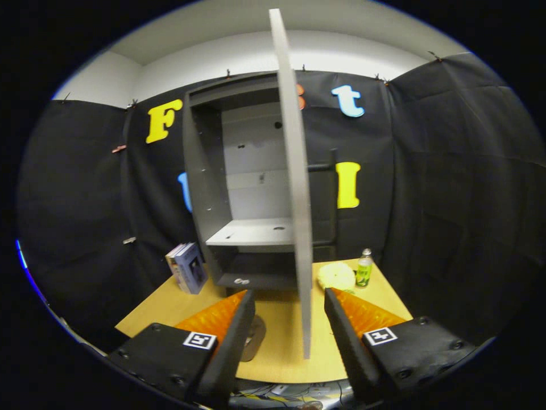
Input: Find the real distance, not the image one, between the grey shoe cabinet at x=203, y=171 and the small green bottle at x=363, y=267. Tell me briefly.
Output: About 746 millimeters, straight-line.
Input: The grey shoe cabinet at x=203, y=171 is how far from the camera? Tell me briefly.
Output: Somewhere near 627 millimeters.
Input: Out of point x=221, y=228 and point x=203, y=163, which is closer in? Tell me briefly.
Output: Point x=203, y=163 sits closer.
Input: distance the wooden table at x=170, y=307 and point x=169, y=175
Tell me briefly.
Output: ~779 millimeters
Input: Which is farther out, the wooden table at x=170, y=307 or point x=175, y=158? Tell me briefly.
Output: Farther: point x=175, y=158
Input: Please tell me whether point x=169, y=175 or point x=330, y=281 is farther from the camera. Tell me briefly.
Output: Farther: point x=169, y=175
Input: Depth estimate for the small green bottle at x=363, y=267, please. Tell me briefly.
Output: Its depth is about 650 millimeters.
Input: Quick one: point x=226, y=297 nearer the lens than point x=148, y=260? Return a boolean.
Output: true
